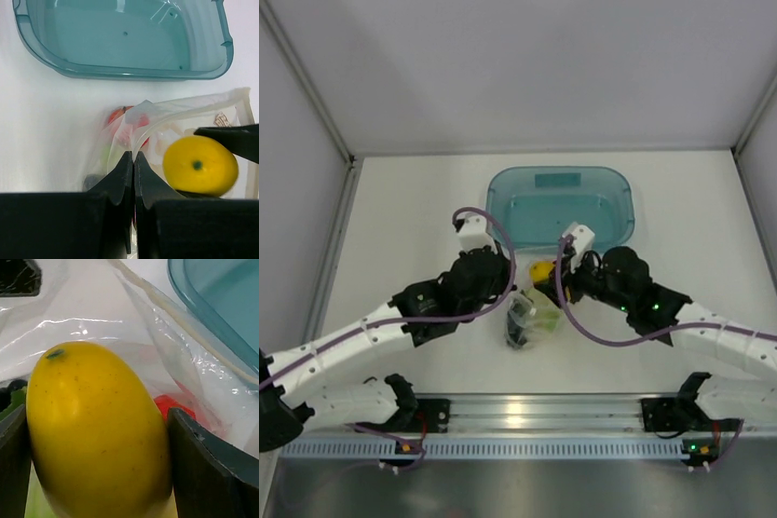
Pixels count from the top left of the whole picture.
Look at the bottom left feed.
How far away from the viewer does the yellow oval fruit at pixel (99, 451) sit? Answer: It's 106 mm away.
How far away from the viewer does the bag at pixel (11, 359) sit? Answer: It's 358 mm away.
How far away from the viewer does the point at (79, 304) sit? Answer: It's 383 mm away.
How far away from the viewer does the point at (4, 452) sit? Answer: It's 96 mm away.
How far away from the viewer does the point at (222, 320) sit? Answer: It's 281 mm away.
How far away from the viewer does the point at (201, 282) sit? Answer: It's 382 mm away.
